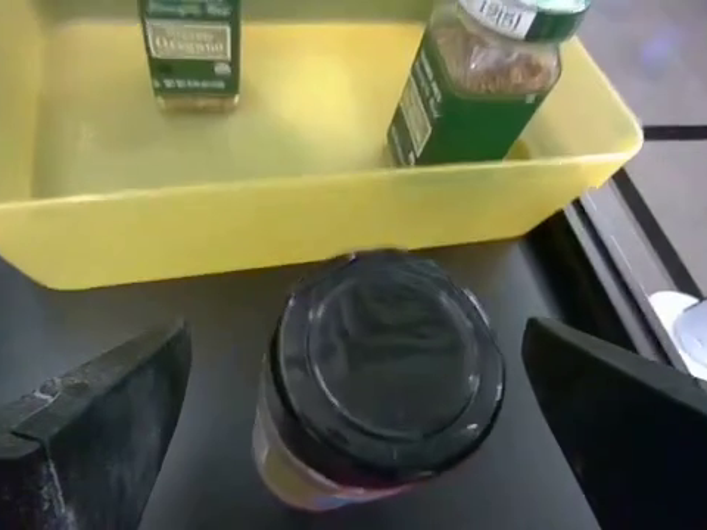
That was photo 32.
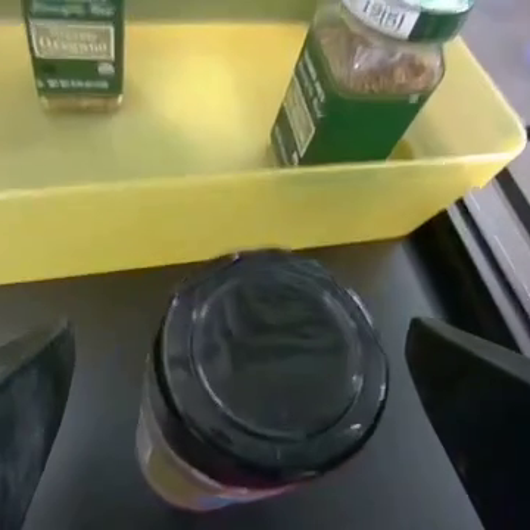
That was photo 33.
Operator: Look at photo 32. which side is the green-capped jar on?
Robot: right
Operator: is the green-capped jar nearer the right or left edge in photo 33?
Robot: right
